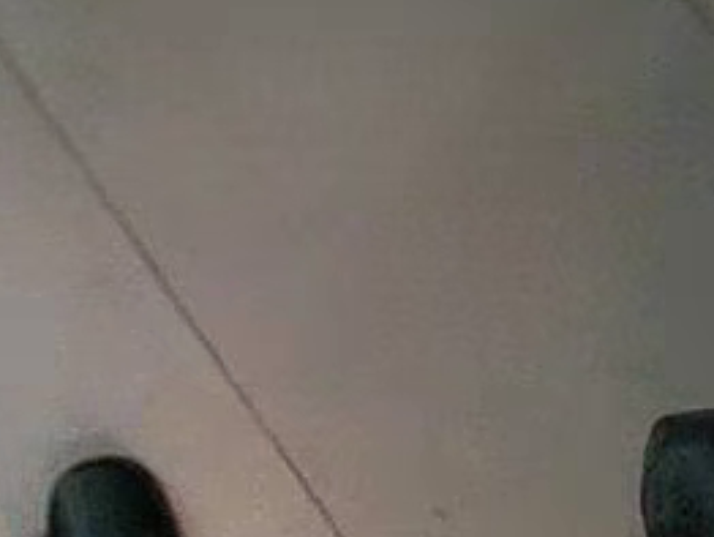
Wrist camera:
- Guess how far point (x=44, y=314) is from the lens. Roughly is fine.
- Roughly 61cm.
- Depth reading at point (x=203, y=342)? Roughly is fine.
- Looks like 62cm.
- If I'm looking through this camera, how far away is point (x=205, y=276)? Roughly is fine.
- Depth: 62cm.
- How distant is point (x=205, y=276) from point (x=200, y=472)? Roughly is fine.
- Around 11cm.
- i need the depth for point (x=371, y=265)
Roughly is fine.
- 63cm.
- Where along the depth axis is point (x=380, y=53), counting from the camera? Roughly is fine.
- Roughly 64cm from the viewpoint.
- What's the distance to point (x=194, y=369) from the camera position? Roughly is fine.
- I'd estimate 62cm.
